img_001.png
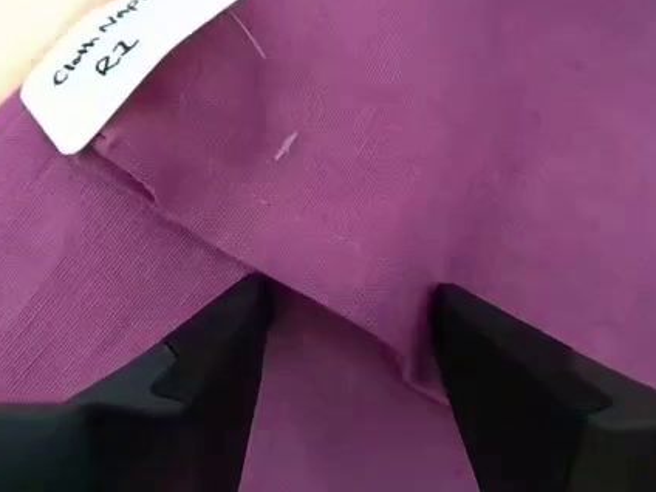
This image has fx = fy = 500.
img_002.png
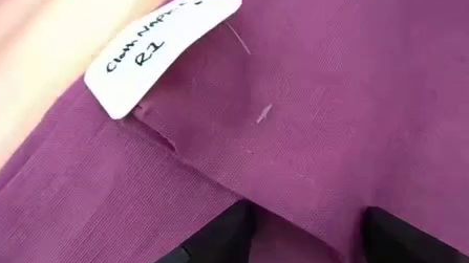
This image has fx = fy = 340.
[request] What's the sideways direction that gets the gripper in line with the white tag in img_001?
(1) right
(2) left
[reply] (2) left
